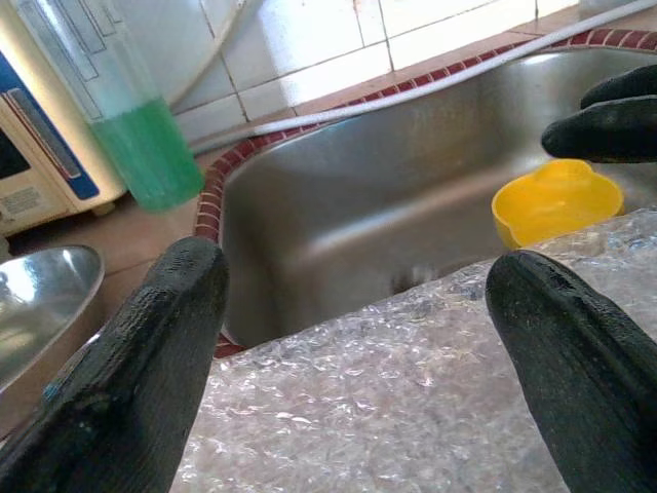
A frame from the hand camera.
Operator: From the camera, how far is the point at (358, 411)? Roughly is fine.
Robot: The point at (358, 411) has a depth from the camera of 12 cm.
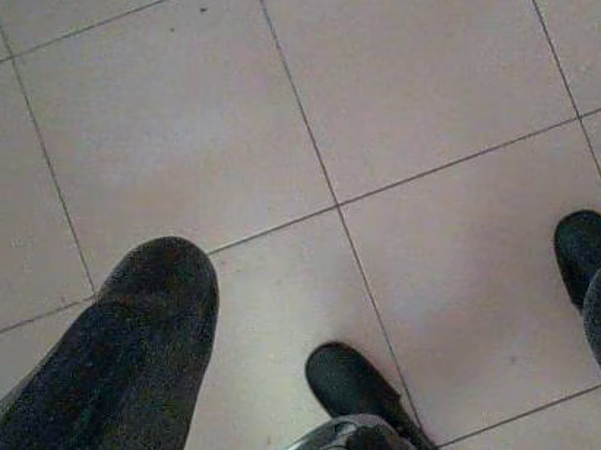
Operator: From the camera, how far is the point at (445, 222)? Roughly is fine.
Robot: The point at (445, 222) has a depth from the camera of 65 cm.
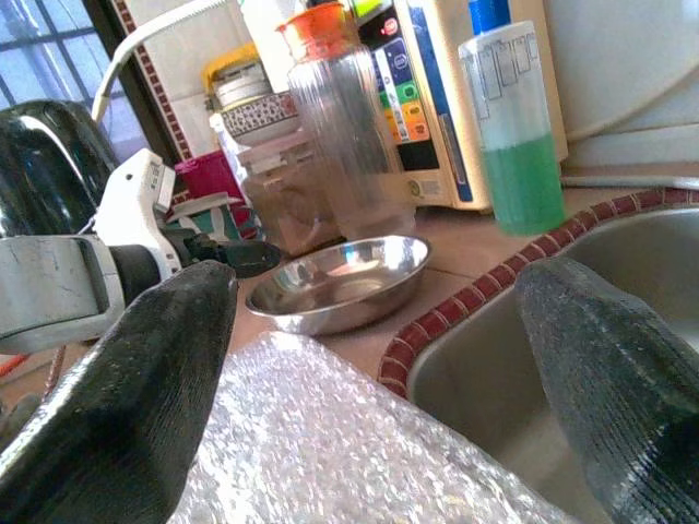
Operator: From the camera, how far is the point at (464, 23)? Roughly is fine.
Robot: The point at (464, 23) has a depth from the camera of 38 cm.
